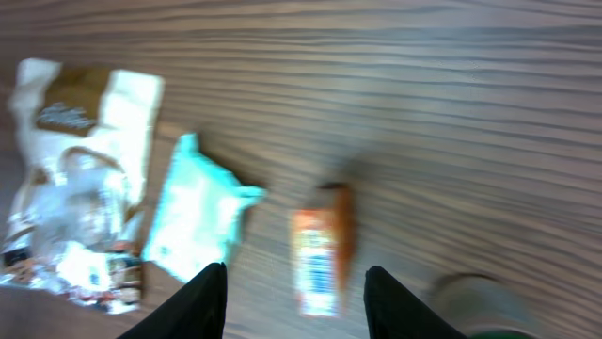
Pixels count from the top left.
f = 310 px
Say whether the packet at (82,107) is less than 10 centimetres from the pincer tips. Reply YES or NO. NO
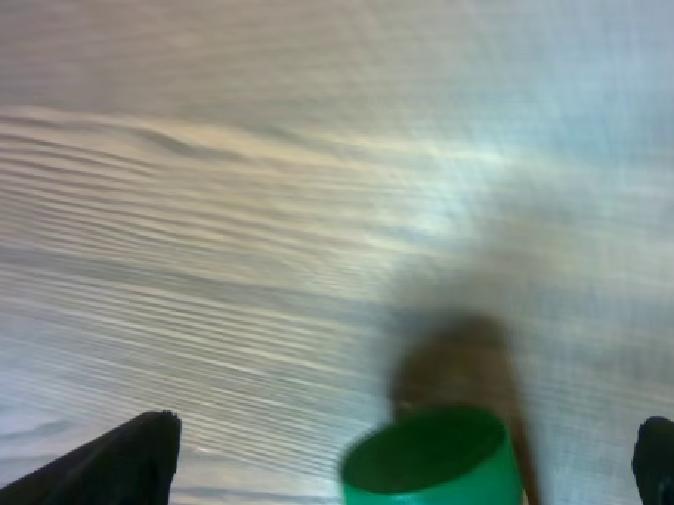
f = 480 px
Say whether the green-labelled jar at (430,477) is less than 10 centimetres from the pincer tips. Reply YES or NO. YES
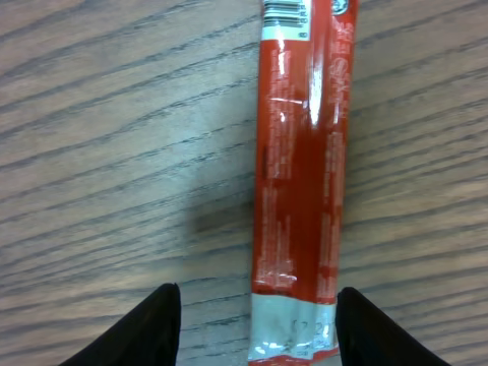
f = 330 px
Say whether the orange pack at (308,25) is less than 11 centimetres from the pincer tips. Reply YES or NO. YES
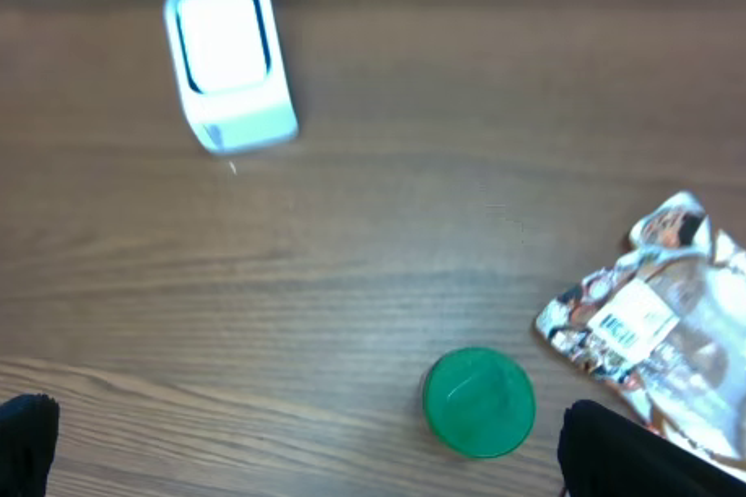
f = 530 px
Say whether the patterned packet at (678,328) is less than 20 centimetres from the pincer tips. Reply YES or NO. NO
